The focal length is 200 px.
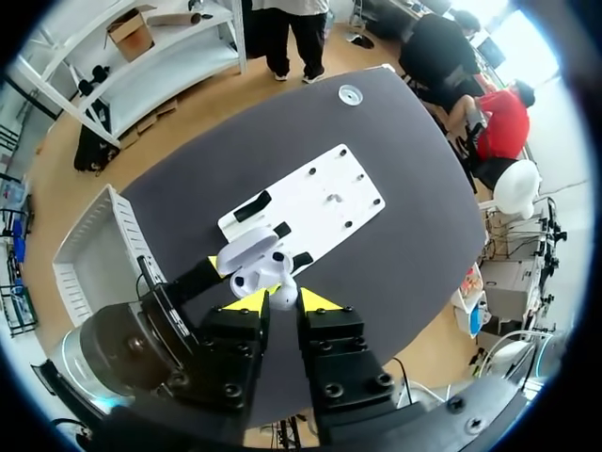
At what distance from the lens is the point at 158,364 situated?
10.3cm

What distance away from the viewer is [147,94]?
962 millimetres

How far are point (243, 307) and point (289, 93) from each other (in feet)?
1.50

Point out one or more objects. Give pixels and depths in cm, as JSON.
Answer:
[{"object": "small white earbud", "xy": [283, 297], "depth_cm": 10.8}, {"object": "open case", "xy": [252, 268], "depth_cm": 13.9}]

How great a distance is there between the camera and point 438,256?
15.37 inches

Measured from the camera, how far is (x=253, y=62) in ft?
4.06

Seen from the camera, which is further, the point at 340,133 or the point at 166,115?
the point at 166,115

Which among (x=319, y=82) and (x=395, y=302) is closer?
(x=395, y=302)

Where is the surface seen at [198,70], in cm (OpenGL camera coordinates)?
(-66.0, 108.2, -102.1)

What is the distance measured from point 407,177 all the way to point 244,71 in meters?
1.45

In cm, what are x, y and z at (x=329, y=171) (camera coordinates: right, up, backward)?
(7.9, 9.4, -37.7)

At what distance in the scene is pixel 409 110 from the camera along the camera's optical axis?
437 mm

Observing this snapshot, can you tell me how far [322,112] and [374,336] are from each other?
0.51m

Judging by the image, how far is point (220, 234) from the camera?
346 mm

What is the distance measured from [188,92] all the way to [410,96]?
1.47 metres

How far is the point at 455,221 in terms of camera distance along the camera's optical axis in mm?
410

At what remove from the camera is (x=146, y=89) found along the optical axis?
96.3 centimetres

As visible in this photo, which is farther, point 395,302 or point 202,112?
point 202,112
